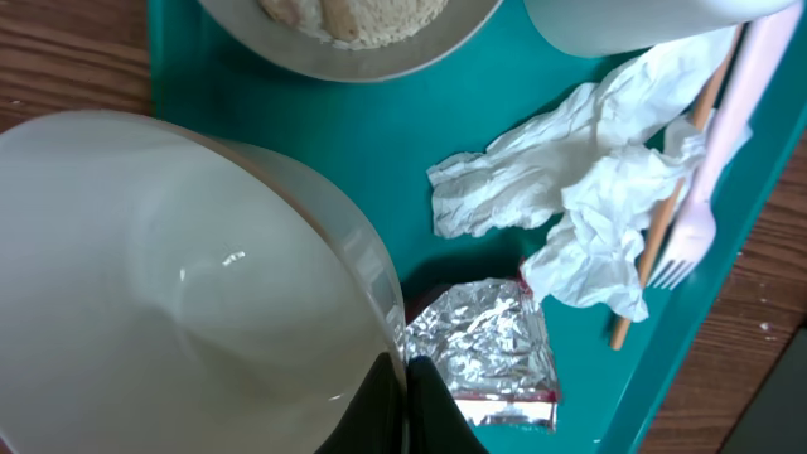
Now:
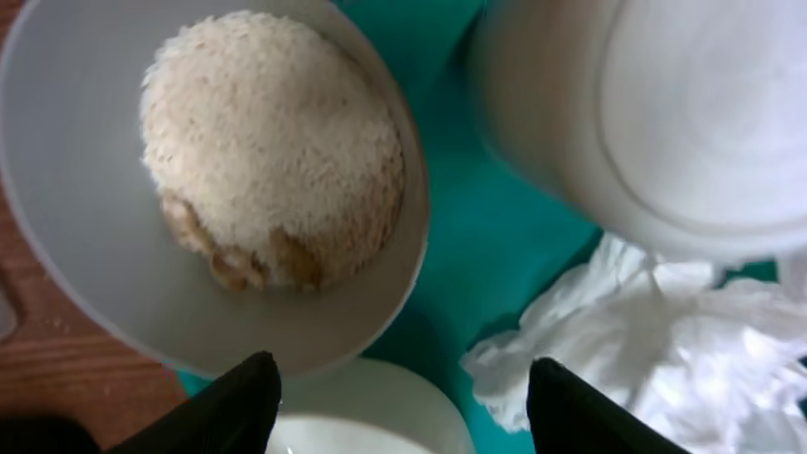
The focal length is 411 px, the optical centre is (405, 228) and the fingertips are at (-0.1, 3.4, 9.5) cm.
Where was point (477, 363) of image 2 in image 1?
[442, 174]
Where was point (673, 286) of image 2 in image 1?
[605, 139]
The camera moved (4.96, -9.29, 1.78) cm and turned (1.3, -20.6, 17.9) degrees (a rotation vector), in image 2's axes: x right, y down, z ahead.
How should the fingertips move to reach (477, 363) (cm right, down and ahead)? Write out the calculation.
Match in image 1: (442, 174)
Lens distortion: small
Without the rotation = (442, 174) rotated by (-1.3, 20.6, -17.9) degrees = (580, 145)
Disparity in y = 145 − 363 = -218 px
Pixels from centre = 145 − 228 = -83 px
Depth = (focal length × move down − pixels from centre × move ahead) / disparity = (411 × (-9.29) − (-83) × 1.78) / (-218) = (-3818.19 − (-147.74)) / (-218) = -3670.45 / (-218) = 16.8 cm
Right of the camera = (x − centre x) × depth / focal length = (477 − 405) × 16.8 / 411 = 2.9 cm
Down from the camera = (y − centre y) × depth / focal length = (363 − 228) × 16.8 / 411 = 5.5 cm
From the fingertips = (right, down, depth) − fingertips = (2.9, 5.5, 16.8) − (-0.1, 3.4, 9.5) = (3.0, 2.1, 7.3) cm
If I closed now, would that point be between the fingertips? no
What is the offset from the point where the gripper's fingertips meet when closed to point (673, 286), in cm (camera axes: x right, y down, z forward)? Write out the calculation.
Match in image 1: (605, 139)
Lens distortion: small
Without the rotation = (605, 139) rotated by (-1.3, 20.6, -17.9) degrees = (780, 25)
Disparity in y = 25 − 286 = -261 px
Pixels from centre = 25 − 228 = -203 px
Depth = (focal length × move down − pixels from centre × move ahead) / disparity = (411 × (-9.29) − (-203) × 1.78) / (-261) = (-3818.19 − (-361.34)) / (-261) = -3456.85 / (-261) = 13.2 cm
Right of the camera = (x − centre x) × depth / focal length = (673 − 405) × 13.2 / 411 = 8.6 cm
Down from the camera = (y − centre y) × depth / focal length = (286 − 228) × 13.2 / 411 = 1.9 cm
From the fingertips = (right, down, depth) − fingertips = (8.6, 1.9, 13.2) − (-0.1, 3.4, 9.5) = (8.7, -1.5, 3.7) cm
If I closed now, would that point be between the fingertips? no
